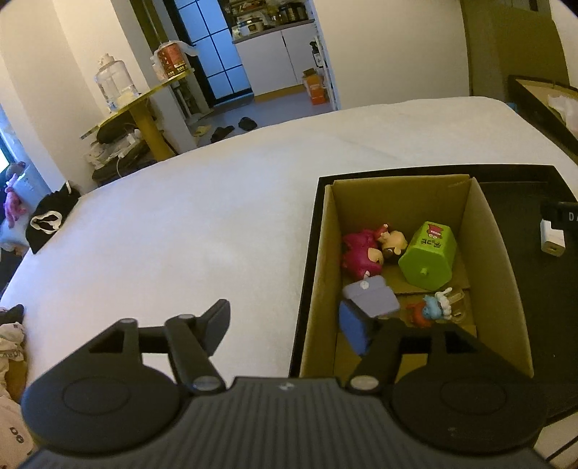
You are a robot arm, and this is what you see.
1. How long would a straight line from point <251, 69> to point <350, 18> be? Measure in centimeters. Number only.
152.8
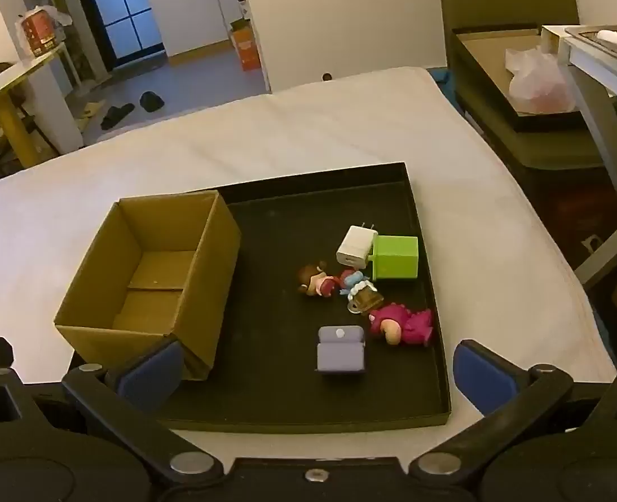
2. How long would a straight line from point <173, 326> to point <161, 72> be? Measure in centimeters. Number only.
288.6
